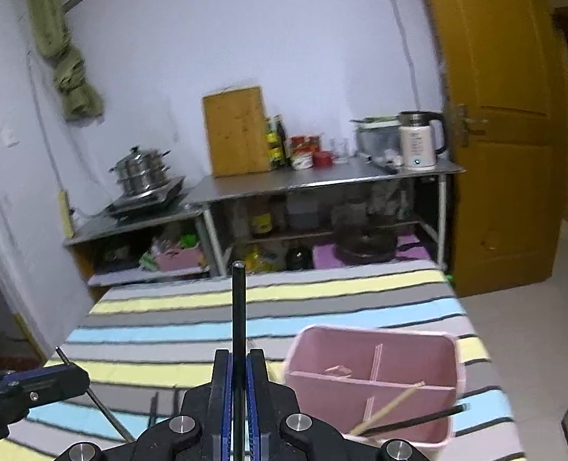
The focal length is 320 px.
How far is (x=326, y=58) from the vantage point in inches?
57.94

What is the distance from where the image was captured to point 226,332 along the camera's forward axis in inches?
20.02

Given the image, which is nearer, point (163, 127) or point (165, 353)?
point (165, 353)

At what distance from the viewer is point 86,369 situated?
0.45 meters

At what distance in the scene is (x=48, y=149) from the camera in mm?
1245

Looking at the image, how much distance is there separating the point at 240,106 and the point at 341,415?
151.6 cm

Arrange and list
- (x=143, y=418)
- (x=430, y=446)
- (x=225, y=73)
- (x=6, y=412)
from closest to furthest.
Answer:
(x=6, y=412)
(x=430, y=446)
(x=143, y=418)
(x=225, y=73)

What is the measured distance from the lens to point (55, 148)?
129.4cm

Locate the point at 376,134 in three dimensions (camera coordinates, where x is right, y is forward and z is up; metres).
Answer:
(0.433, 1.407, 0.446)

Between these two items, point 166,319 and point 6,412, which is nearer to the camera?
point 6,412

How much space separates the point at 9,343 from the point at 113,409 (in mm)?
2146

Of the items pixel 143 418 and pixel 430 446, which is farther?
pixel 143 418

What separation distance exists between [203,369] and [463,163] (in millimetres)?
1368

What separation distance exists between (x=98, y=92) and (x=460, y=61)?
1.85 m

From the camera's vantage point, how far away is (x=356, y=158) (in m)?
1.57

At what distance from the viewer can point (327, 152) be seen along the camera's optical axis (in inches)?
61.98

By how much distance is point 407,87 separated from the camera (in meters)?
1.51

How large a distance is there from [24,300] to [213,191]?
1.00m

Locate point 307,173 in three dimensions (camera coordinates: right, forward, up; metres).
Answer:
(0.108, 1.434, 0.255)

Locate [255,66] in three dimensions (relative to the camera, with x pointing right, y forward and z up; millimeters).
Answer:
(-115, 1495, 845)

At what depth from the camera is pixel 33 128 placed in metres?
1.14

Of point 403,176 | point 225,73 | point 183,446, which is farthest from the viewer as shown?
point 225,73

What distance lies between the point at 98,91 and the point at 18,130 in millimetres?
580
